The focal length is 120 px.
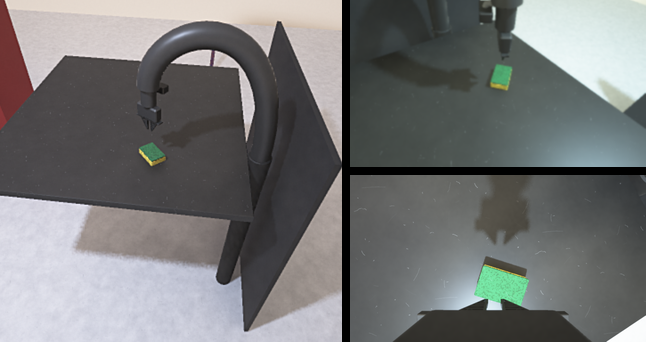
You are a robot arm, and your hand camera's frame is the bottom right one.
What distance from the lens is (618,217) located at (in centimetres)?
25.5

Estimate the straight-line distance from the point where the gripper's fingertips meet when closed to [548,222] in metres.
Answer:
0.20

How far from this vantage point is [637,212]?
257mm

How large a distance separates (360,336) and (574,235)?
490mm

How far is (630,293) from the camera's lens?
0.852ft

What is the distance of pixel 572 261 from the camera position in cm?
25.2

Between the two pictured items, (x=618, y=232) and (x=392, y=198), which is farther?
(x=618, y=232)

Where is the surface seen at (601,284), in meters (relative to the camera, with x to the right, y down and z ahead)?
(0.228, 0.057, 0.256)

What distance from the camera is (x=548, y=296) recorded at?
0.25 meters

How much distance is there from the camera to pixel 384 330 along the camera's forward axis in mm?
237

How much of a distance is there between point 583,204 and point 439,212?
30.7cm

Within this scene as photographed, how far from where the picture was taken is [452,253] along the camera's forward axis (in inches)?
9.47

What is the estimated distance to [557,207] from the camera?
9.79 inches

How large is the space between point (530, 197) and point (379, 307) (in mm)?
386

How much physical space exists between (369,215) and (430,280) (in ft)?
0.58

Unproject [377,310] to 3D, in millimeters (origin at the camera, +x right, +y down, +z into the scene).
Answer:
(-244, 105, 236)

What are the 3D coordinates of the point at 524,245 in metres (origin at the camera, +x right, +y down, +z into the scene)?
(0.056, -0.027, 0.247)

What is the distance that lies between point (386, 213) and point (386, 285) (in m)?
0.14

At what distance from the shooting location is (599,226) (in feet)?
0.83

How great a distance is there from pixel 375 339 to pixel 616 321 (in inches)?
20.27

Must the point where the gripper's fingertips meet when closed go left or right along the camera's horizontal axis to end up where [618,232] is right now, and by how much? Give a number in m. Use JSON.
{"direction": "right", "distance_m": 0.270}

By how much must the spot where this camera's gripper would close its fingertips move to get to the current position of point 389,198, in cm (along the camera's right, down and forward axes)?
(-21.3, -17.0, 10.0)
